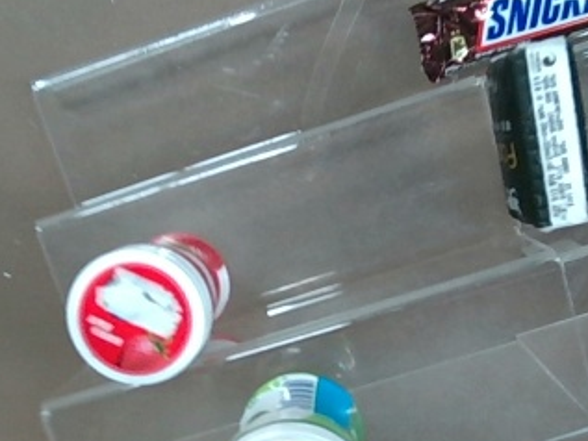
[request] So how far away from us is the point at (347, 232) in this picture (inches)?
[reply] about 14.1 inches
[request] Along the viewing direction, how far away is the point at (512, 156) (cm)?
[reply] about 30.6 centimeters
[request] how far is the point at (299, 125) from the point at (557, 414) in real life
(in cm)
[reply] about 22.8 centimeters
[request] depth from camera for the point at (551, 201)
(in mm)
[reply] about 293 millimeters
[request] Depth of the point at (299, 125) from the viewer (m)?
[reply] about 0.438 meters
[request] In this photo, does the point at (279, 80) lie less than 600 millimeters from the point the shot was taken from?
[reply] yes
